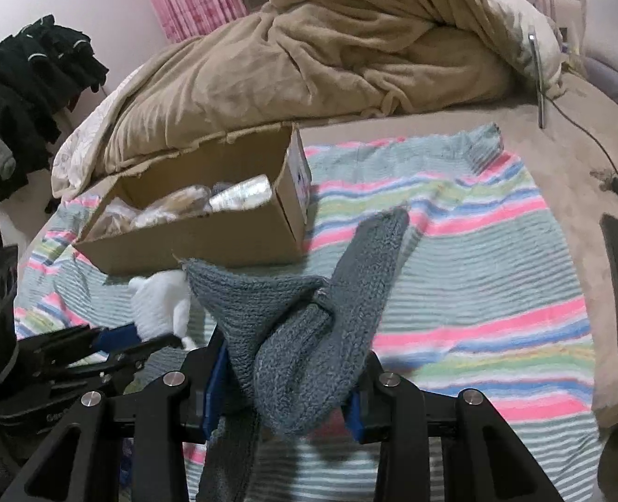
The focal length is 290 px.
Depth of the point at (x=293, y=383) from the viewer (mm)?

80 mm.

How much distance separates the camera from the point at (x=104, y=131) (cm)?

57.1 cm.

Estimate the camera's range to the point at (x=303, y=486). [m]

0.111 m.

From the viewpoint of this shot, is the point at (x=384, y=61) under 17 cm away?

No.

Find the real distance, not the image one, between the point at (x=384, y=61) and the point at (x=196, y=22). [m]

2.830 m.

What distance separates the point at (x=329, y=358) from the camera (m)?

0.081 m.

